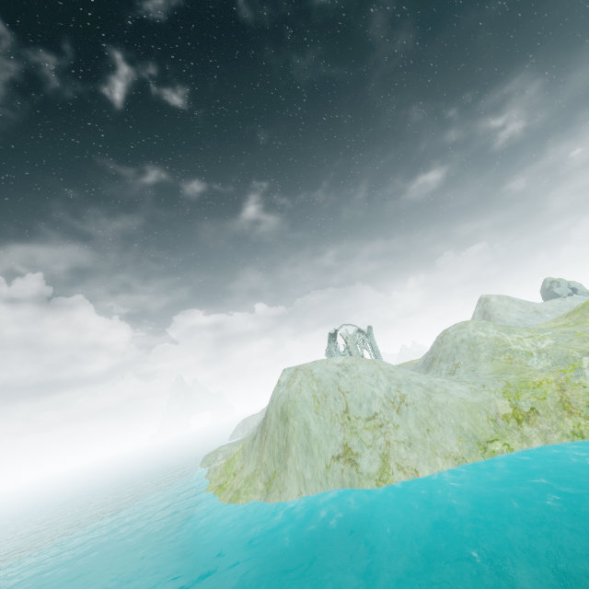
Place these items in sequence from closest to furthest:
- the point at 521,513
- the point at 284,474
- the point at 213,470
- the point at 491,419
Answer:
the point at 521,513 < the point at 491,419 < the point at 284,474 < the point at 213,470

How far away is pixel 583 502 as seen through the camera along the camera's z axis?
43.8ft

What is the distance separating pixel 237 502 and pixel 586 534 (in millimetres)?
20403

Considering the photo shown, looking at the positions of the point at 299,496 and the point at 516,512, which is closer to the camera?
the point at 516,512

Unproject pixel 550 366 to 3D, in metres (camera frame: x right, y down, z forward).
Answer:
(17.43, 4.91, 20.03)

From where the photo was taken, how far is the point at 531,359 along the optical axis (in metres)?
21.5

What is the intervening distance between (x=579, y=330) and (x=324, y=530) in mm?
23832

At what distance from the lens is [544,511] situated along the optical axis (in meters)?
13.5

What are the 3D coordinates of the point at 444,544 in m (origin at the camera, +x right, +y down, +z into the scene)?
(6.99, 11.67, 13.76)

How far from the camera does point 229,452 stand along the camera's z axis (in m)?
45.8

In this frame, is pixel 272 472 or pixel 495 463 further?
pixel 272 472

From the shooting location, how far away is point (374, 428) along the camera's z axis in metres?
20.5

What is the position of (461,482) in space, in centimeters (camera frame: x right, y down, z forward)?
(900, 1014, 1586)

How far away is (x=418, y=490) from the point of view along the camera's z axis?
645 inches

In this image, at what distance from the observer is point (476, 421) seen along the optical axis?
60.7 feet

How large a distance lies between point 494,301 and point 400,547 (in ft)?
222

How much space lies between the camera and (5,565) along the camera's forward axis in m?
35.1

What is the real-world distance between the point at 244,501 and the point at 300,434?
268 inches

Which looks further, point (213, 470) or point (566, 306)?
point (566, 306)

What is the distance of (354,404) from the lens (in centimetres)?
2212

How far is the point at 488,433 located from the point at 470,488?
12.9 ft

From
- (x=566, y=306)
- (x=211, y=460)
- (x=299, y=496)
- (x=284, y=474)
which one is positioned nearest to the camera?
(x=299, y=496)

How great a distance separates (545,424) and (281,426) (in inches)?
671
